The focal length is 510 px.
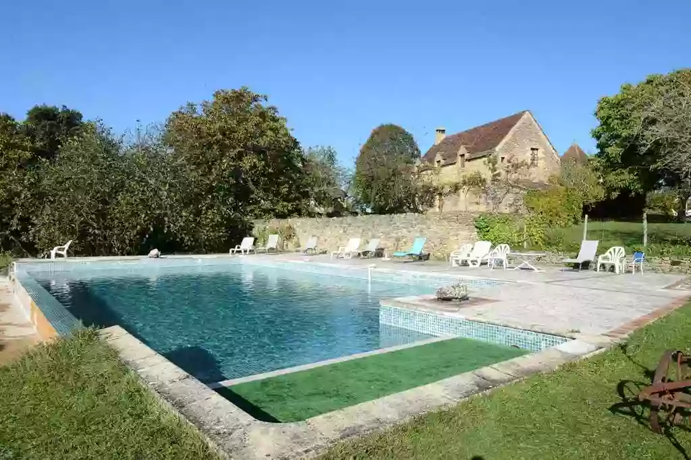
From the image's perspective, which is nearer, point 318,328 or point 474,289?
point 318,328

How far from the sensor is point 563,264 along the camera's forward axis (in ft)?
44.6

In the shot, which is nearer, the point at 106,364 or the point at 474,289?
the point at 106,364

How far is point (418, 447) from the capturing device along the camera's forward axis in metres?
2.71

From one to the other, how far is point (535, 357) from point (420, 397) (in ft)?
5.01

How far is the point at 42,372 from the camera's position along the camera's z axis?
4.21 m

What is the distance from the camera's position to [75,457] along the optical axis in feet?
8.89

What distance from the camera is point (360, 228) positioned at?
773 inches

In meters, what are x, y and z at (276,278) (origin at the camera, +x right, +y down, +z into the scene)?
(-1.87, 1.33, 13.88)

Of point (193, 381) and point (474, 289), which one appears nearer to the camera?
point (193, 381)

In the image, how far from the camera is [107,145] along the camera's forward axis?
59.5ft

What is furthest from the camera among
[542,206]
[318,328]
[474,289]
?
[542,206]

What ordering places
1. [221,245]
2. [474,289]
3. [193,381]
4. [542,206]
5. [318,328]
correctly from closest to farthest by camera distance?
[193,381], [318,328], [474,289], [542,206], [221,245]

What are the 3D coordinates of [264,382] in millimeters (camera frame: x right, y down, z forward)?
(-738, 1382, 4652)

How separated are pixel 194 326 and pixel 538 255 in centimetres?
1016

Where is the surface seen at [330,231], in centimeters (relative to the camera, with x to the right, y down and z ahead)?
(-59, 4, 2081)

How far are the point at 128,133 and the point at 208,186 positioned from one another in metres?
3.59

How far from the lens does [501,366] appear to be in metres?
4.07

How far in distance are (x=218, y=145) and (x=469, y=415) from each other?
73.8ft

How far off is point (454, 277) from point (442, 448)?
8.63 meters

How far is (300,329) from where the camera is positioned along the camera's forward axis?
7.51 m

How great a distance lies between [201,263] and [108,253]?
4.13 m

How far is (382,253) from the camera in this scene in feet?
60.6
